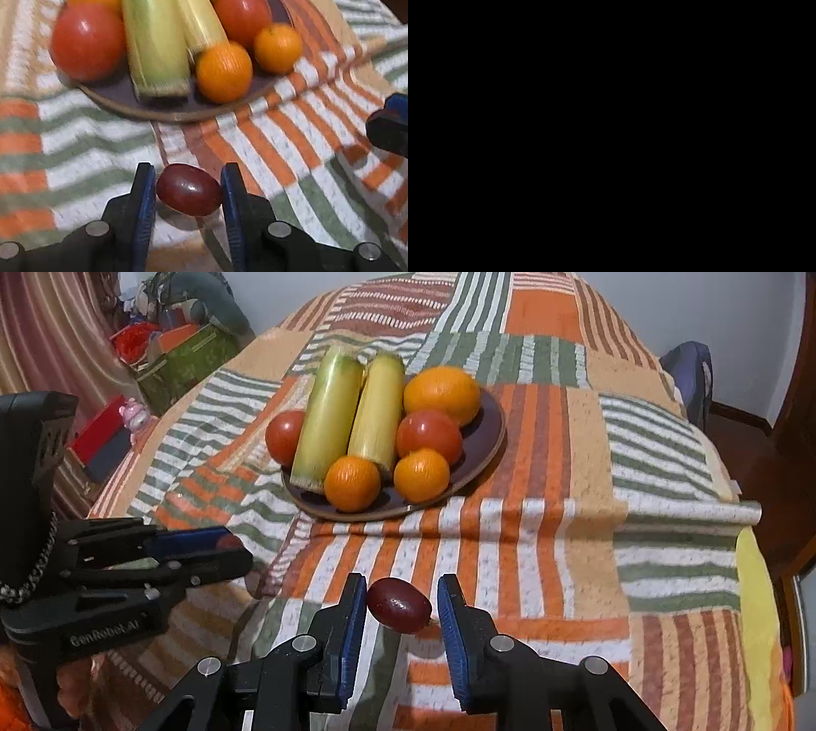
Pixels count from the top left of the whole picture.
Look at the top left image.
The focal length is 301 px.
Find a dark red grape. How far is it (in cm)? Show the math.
Position in the image: (189, 189)
Edges: (178, 213), (201, 169)
Apparent size = √((201 − 178)² + (213 − 169)²) = 50 px
Physical size ≈ 2.0 cm
Depth = focal length × physical size / apparent size = 301 × 2.0 / 50 = 12.0 cm
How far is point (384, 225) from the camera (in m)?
0.149
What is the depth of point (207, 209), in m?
0.116
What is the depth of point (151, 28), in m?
0.169
